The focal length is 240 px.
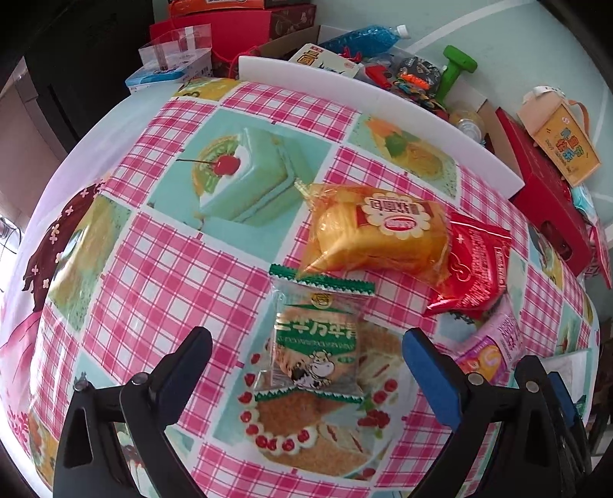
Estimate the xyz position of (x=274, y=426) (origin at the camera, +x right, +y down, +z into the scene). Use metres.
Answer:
(-0.019, 0.102, 0.121)

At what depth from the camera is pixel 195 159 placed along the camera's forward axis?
168 millimetres

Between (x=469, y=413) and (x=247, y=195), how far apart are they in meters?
0.180

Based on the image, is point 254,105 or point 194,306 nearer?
point 194,306

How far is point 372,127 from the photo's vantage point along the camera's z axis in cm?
19.6

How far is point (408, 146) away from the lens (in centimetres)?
19.6

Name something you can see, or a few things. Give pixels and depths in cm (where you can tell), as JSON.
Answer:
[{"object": "green-and-clear cookie packet", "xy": [316, 341]}, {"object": "red packet", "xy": [475, 268], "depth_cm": 12.8}, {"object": "yellow cake packet", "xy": [377, 234], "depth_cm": 12.0}, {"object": "pink packet", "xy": [492, 345], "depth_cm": 12.4}]

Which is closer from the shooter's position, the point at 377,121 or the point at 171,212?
the point at 171,212

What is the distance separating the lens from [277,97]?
193mm

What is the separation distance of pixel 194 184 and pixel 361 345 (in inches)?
6.74

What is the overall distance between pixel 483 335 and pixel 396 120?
0.235 meters

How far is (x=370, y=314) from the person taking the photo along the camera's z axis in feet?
0.507

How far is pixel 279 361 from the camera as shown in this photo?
117mm

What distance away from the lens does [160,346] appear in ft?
0.418

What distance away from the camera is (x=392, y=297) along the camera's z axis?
160mm

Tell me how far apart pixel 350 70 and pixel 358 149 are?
23.0cm

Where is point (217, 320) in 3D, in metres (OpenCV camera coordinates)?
(-0.056, 0.036, 0.139)

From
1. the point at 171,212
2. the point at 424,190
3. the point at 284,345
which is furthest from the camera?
the point at 424,190
